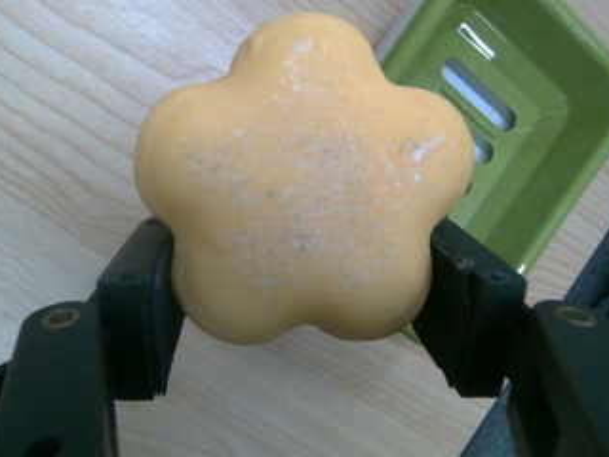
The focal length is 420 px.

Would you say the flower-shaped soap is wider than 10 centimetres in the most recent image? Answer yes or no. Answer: no
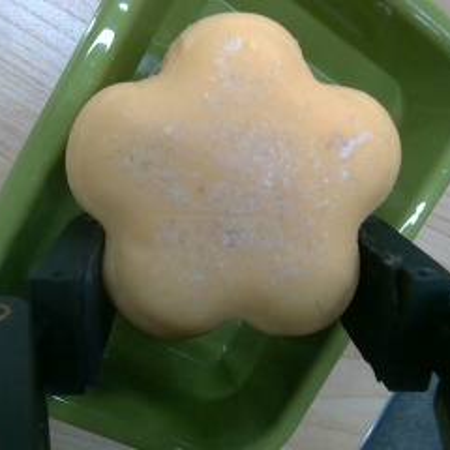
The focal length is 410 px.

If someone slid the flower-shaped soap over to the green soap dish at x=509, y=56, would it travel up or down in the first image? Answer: up
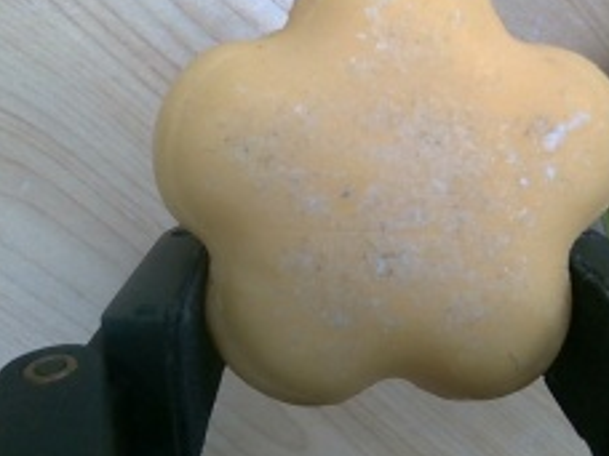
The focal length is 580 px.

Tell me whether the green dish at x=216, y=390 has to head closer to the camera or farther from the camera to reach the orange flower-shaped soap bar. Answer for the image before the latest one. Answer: closer
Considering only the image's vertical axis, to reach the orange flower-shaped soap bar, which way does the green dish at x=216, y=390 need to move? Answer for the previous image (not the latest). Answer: up
